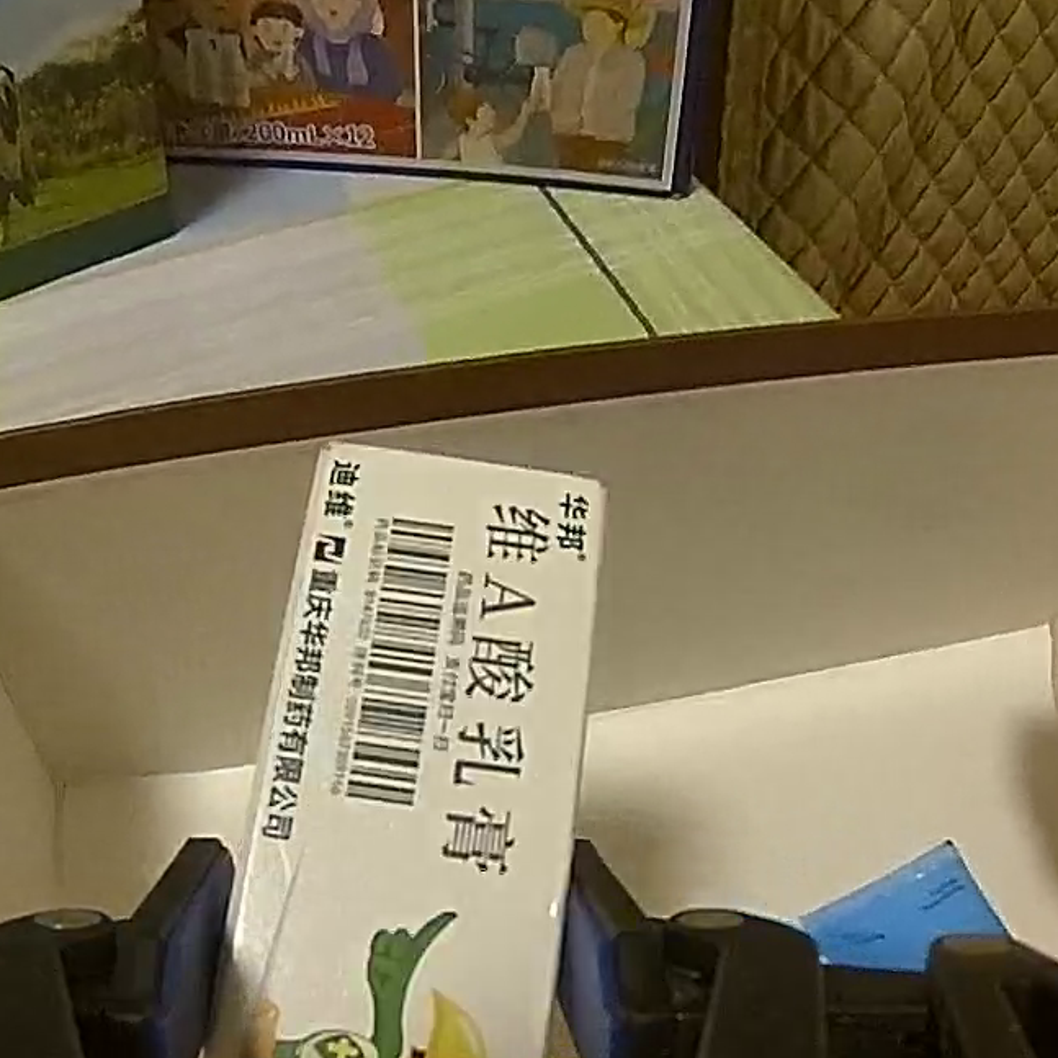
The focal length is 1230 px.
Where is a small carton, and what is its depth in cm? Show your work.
Location: (376, 1045)
Edges: (254, 813), (568, 860)
Size in the image = √((568 − 254)² + (860 − 813)²) = 317 px
True size ≈ 3.6 cm
Depth = focal length × true size / size in the image = 1230 × 3.6 / 317 = 14.0 cm
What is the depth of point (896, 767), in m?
0.292
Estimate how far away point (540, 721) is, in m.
0.143
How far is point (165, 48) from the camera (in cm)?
44.5
